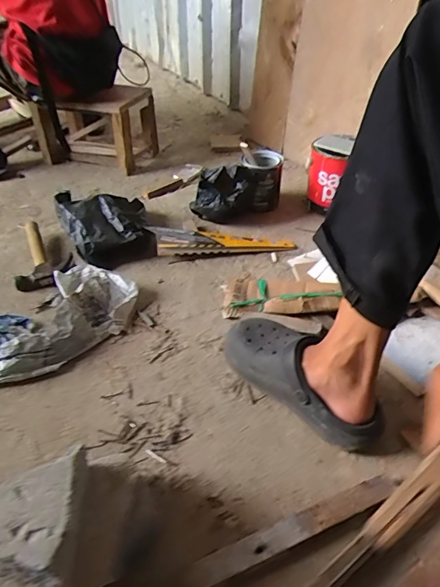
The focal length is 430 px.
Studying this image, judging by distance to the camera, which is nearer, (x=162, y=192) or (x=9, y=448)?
(x=9, y=448)

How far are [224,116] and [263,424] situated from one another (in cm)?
142.4

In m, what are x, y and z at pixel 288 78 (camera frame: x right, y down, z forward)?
(0.222, -0.693, 1.377)

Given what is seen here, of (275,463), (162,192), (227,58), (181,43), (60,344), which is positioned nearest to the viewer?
(275,463)

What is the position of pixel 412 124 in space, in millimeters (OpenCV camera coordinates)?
(192, -168, 424)

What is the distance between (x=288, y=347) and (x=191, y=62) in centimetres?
194.4

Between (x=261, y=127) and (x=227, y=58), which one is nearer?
(x=261, y=127)

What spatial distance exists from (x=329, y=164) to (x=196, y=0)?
142.2cm

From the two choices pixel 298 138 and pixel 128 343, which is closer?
pixel 128 343

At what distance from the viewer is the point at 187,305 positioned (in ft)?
2.745

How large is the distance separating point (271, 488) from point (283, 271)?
0.471 m

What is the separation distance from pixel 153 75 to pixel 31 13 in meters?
1.219

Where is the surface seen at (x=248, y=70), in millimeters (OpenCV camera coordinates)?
(116, -912, 1746)

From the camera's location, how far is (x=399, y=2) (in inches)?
36.45

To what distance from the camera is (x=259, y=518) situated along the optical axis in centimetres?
53.6

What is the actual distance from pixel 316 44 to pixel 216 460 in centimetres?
111.2

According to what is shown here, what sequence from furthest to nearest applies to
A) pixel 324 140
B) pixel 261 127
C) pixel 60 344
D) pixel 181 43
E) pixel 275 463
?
pixel 181 43, pixel 261 127, pixel 324 140, pixel 60 344, pixel 275 463

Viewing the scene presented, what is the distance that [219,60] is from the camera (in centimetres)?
192.2

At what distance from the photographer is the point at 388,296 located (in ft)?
1.663

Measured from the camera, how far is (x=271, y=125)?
145.7 cm

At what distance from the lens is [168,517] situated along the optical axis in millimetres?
533

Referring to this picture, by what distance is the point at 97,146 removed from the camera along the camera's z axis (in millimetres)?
1402

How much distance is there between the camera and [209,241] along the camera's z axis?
0.955 metres
